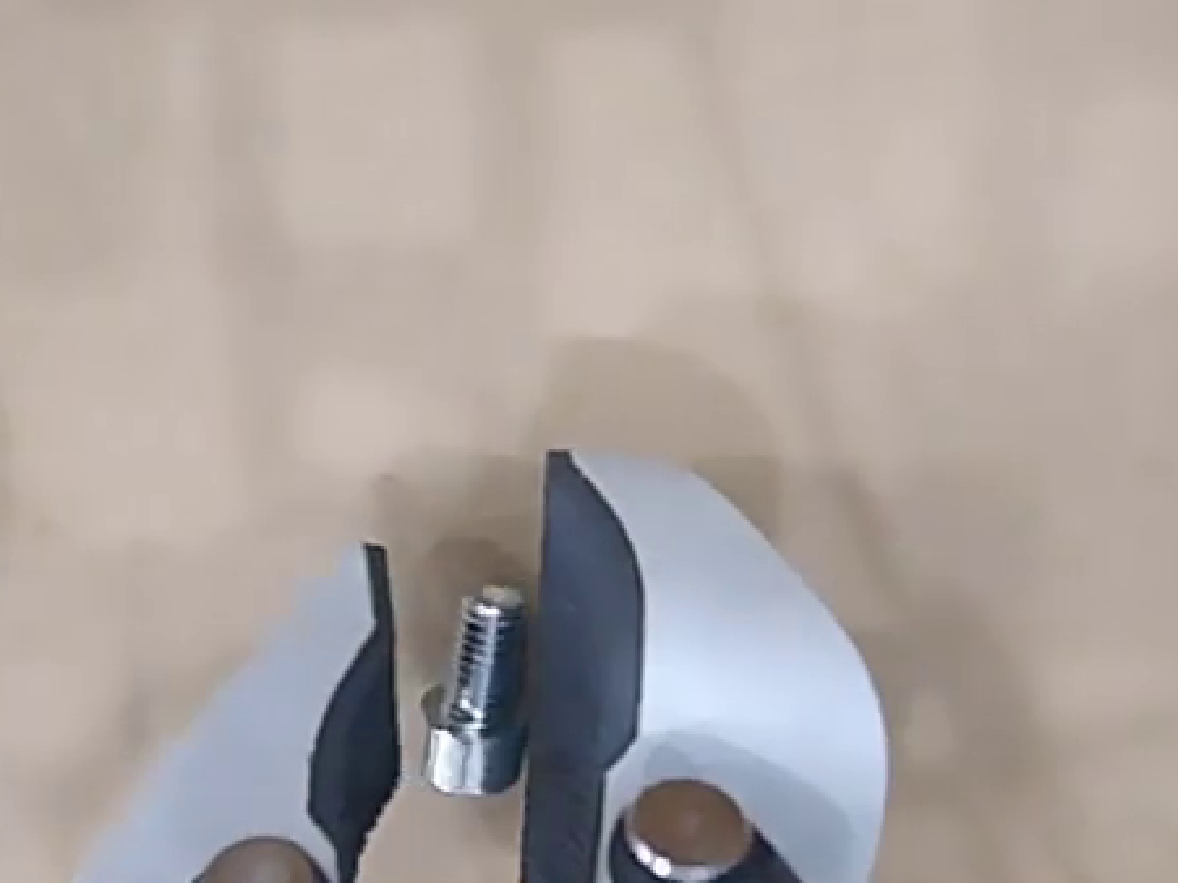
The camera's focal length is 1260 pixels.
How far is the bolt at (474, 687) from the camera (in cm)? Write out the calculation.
True span ≈ 2.0 cm
Edge pixels: (474, 591), (474, 795)
Span in pixels = 795 − 591 = 204 px
Depth = focal length × true span ÷ span in pixels = 1260 × 2.0 ÷ 204 = 12.4 cm
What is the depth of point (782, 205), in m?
0.125
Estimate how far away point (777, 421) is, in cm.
13.2
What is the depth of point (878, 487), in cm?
13.3
